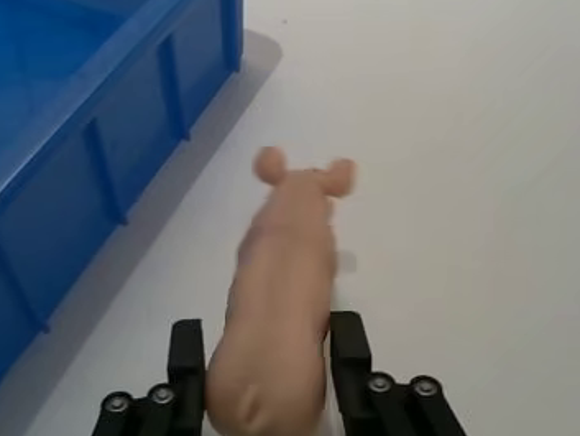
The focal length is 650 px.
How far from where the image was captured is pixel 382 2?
326mm

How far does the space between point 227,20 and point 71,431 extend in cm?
16.4

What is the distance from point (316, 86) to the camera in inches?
11.31

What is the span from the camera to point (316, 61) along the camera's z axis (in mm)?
297

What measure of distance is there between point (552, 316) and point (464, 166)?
0.224 ft

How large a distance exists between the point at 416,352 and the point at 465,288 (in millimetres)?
32

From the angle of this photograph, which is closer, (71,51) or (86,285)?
(86,285)

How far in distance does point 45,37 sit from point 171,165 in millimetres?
104

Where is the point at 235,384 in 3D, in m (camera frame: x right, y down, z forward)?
(-0.014, 0.041, 0.163)

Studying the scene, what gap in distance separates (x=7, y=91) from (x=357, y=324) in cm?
19.4

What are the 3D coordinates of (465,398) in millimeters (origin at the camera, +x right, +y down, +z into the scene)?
(54, 55, 206)

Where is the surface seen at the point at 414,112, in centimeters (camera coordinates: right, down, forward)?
(5.3, -4.6, 28.0)

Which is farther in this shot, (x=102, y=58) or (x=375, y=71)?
(x=375, y=71)

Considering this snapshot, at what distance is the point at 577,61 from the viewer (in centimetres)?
30.4

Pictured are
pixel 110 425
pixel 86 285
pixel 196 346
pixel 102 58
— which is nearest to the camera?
pixel 110 425

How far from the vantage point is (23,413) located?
193 mm

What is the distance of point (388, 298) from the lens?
0.740 feet

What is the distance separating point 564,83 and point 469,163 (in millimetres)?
71

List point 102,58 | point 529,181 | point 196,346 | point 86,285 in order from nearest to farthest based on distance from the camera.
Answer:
point 196,346, point 102,58, point 86,285, point 529,181

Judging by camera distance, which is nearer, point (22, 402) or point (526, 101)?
point (22, 402)

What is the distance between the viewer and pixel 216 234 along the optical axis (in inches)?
9.38

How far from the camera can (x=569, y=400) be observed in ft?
0.680

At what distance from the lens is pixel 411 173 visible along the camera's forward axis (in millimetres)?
260
